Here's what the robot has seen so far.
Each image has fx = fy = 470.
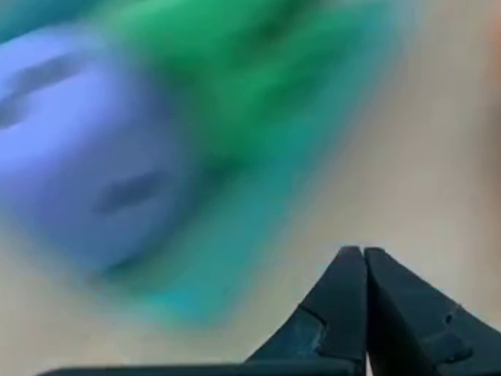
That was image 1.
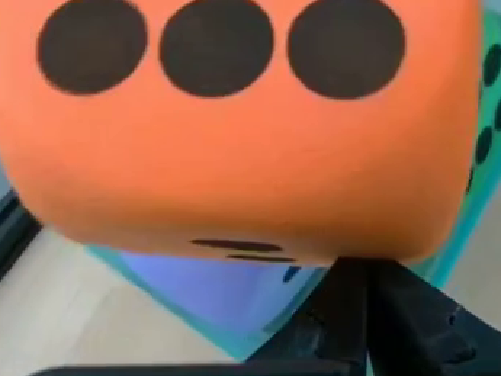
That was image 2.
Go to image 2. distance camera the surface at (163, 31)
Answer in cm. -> ~8.2 cm.
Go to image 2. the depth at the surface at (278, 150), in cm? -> ~7.8 cm.
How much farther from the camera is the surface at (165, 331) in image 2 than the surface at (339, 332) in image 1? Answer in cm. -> 19.3 cm.
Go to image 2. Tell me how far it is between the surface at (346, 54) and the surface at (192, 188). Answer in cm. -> ~3.4 cm.
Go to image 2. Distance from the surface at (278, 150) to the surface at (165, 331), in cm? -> ~20.5 cm.
